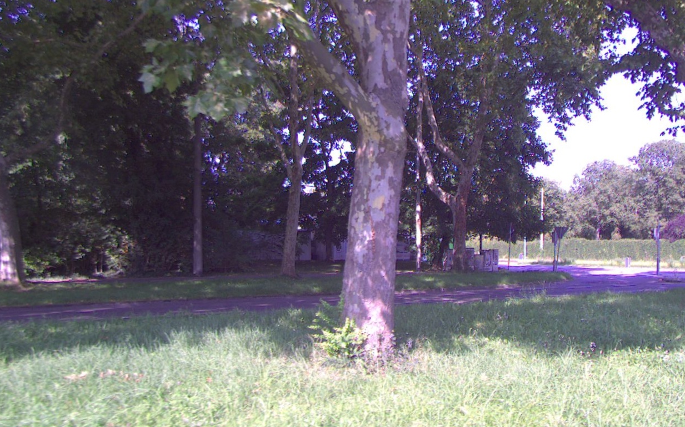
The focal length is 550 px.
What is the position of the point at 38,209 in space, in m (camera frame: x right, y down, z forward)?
(-14.08, -0.10, 26.70)

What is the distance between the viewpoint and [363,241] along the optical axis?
19.2ft

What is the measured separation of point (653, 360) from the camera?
5.51 metres

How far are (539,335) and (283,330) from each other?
3.45 meters

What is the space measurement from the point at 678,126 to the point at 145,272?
72.0 ft

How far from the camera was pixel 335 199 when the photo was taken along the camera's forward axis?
3522 cm

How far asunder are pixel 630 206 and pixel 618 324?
255 feet

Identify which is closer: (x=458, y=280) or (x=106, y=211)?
(x=458, y=280)

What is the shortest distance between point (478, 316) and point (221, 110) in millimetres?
5773

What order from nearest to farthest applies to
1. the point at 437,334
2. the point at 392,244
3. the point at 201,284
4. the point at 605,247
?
the point at 392,244
the point at 437,334
the point at 201,284
the point at 605,247

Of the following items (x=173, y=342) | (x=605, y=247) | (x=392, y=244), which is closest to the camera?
(x=392, y=244)

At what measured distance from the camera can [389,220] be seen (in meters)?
5.92

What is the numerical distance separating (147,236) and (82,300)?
34.3 ft

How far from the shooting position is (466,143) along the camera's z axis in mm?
33716

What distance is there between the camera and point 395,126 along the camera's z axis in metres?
5.81

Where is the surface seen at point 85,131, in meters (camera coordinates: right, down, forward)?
(-10.25, -3.11, 23.06)

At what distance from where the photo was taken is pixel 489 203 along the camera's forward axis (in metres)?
32.2

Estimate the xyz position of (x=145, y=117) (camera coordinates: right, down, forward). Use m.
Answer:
(-8.61, -4.00, 25.18)

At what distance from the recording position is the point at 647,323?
8.19 m

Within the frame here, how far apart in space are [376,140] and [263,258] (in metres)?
30.7

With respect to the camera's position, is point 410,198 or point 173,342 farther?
point 410,198

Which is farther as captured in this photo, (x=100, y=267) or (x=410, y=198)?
(x=410, y=198)

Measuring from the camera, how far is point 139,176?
84.1 ft
